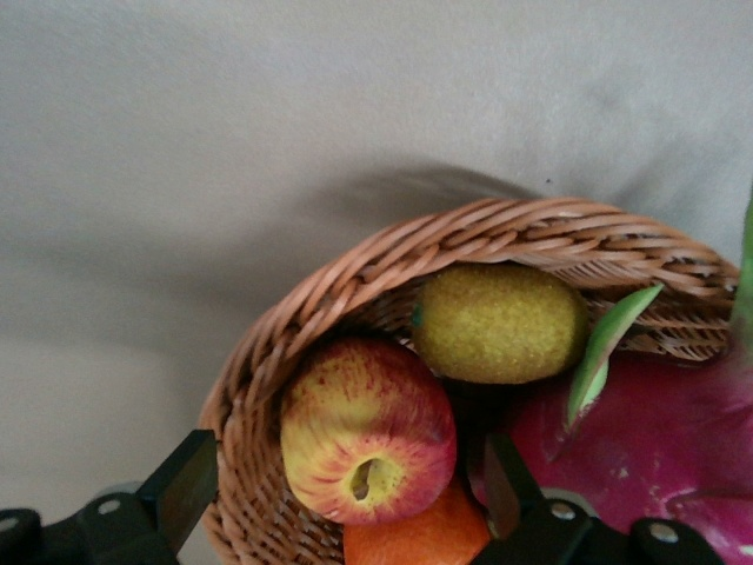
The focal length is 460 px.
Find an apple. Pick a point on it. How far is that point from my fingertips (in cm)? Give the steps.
Where the fingertips would meet: at (351, 459), depth ≈ 16.4 cm
Apple: at (367, 424), depth ≈ 15.3 cm
Ahead = object depth - fingertip depth = 15.3 - 16.4 = -1.1 cm
Right of the fingertips ≈ 0.6 cm
Down from the fingertips ≈ -1.6 cm
Total distance = √(ahead² + right² + down²) = √((-1.1)² + 0.6² + (-1.6)²) = 2.0 cm
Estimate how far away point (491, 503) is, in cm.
14.2
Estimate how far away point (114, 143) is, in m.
0.179
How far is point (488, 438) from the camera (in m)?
0.146
